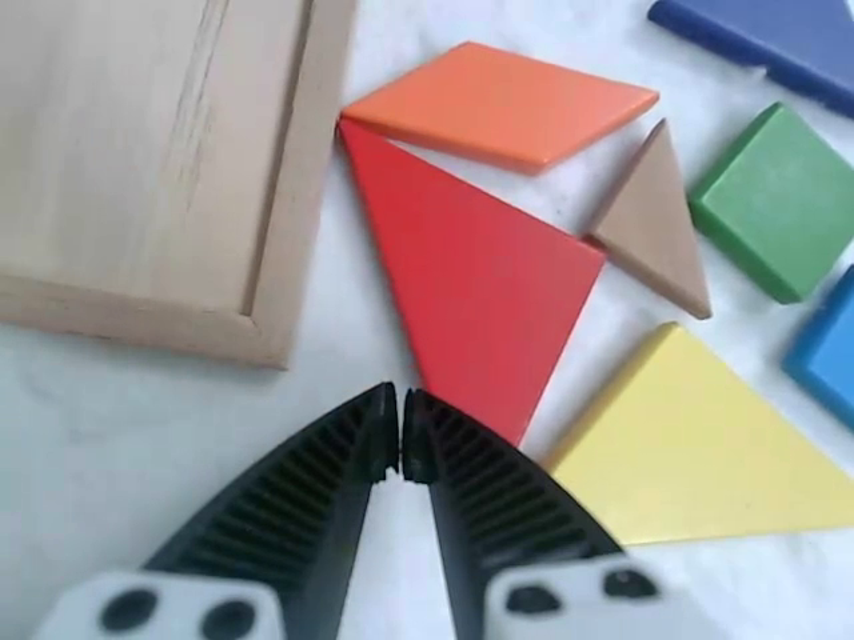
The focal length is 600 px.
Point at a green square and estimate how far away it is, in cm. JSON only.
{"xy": [775, 200], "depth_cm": 16.4}
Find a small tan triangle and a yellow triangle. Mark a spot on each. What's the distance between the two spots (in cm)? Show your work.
Small tan triangle: at (642, 223), depth ≈ 16.0 cm
Yellow triangle: at (677, 454), depth ≈ 15.4 cm
Offset across the image ≈ 6.0 cm
Depth offset = 16.0 - 15.4 = 0.6 cm
Distance = sqrt(offset across the image^2 + depth offset^2) = sqrt(6.0^2 + 0.6^2) = 6.0 cm
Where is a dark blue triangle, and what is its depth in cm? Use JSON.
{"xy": [814, 30], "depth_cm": 17.1}
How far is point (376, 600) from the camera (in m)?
0.150
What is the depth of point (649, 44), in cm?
17.5
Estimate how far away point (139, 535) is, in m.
0.144
